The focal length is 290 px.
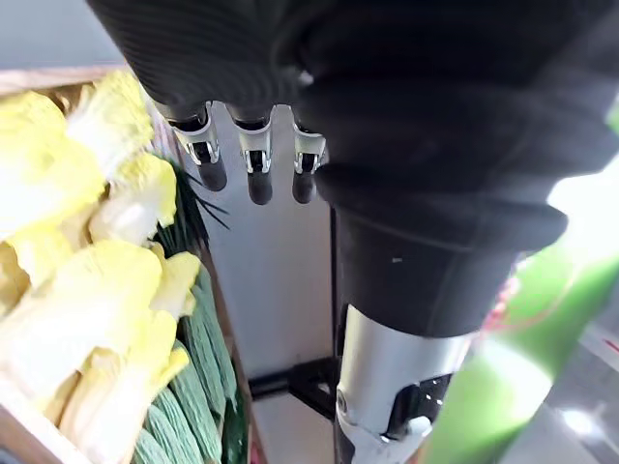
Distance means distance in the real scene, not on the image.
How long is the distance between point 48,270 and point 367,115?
0.999 feet

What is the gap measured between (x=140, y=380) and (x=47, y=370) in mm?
112

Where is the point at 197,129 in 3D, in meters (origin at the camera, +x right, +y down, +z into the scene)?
(-0.057, -0.053, 0.138)

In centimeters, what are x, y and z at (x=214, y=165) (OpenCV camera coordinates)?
(-6.1, -4.5, 17.1)

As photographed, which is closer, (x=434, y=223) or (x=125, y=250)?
(x=434, y=223)

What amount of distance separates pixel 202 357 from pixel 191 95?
0.56m

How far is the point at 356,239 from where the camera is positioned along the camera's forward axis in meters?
0.06

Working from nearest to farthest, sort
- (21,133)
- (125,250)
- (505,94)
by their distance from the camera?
(505,94), (21,133), (125,250)

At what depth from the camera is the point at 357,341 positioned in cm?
7.9

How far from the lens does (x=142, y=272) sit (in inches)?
12.93

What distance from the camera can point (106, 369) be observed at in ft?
0.97

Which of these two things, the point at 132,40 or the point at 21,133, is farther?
the point at 21,133

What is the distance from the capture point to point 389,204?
0.05 meters

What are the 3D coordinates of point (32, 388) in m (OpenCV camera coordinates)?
(-0.214, 0.110, 0.216)

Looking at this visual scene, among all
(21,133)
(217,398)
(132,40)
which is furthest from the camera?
(217,398)

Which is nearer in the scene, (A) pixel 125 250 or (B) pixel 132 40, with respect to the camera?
(B) pixel 132 40

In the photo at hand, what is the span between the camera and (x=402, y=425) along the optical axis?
8.4cm

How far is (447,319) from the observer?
0.209 feet

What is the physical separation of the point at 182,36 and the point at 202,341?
584 mm

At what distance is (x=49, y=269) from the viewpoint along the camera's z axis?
243 millimetres

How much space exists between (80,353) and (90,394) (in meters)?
0.05

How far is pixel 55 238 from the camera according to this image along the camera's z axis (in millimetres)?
256

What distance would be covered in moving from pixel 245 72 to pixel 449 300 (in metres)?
0.07
